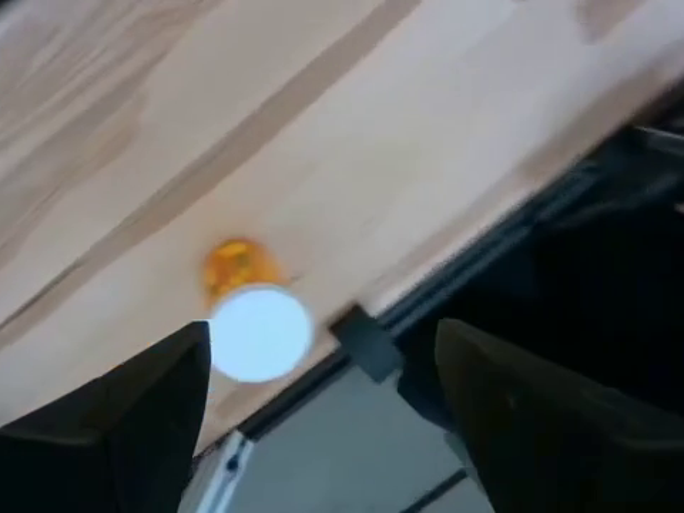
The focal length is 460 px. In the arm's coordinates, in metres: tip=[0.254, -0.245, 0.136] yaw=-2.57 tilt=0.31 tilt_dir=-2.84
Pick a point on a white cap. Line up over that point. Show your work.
White cap: pixel (260, 321)
Where the gripper would land: (224, 185)
Offset right in the image ~ 0.001 m
Offset up in the image ~ -0.041 m
Image right, in the arm's axes = (cos(yaw), sin(yaw)) = (cos(-2.57), sin(-2.57)) = (-0.841, -0.541)
Image up, in the arm's axes = (-sin(yaw), cos(yaw)) = (0.541, -0.841)
Move = offset right * image right + offset up * image up = 0.001 * (-0.841, -0.541) + (-0.041) * (0.541, -0.841) = (-0.023, 0.034) m
Goal = tip + move = (0.254, -0.245) + (-0.023, 0.034) = (0.231, -0.211) m
Distance to move = sqrt((-0.023)**2 + 0.034**2) = 0.041 m
Lined up to begin with (within 0.02 m)? 0.041 >= 0.02, so no
